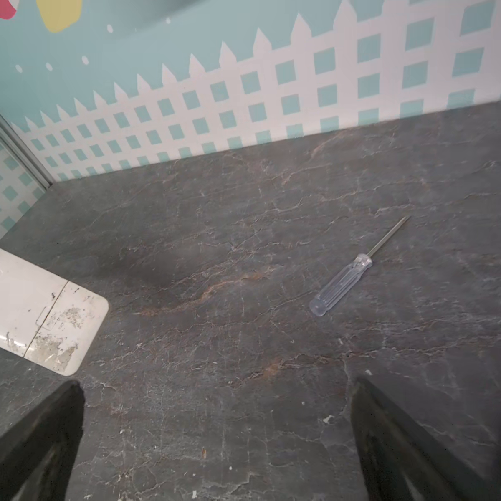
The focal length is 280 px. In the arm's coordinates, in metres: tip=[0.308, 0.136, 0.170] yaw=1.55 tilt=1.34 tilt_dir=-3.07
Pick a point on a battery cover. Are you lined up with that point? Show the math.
Battery cover: pixel (65, 334)
Spot straight below the gripper: (294, 493)
Offset right in the image: about -0.128 m
Offset up in the image: about 0.072 m
Image right, in the arm's axes = (cos(yaw), sin(yaw)) = (cos(1.55), sin(1.55)) = (0.021, 1.000)
Image up, in the arm's axes = (-sin(yaw), cos(yaw)) = (-1.000, 0.021)
Move = offset right * image right + offset up * image up = -0.128 * (0.021, 1.000) + 0.072 * (-1.000, 0.021) = (-0.075, -0.126) m
Goal = tip + move = (0.308, 0.136) + (-0.075, -0.126) = (0.233, 0.010) m
Distance to move = sqrt((-0.075)^2 + (-0.126)^2) = 0.147 m
Lined up (within 0.02 m)? 0.147 >= 0.02, so no
